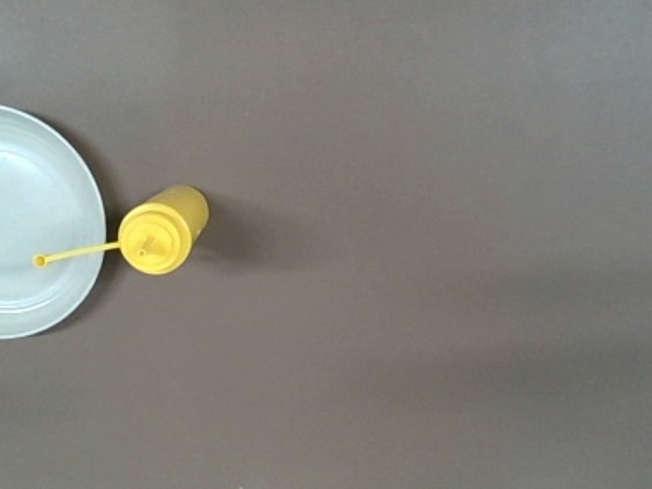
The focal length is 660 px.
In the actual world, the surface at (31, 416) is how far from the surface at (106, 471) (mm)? 86 millimetres
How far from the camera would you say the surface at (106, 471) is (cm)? 60.1 centimetres
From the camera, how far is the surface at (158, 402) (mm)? 592 millimetres
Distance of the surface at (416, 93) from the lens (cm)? 55.7 centimetres
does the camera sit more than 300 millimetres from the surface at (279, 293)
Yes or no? yes
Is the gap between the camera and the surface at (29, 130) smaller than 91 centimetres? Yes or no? yes
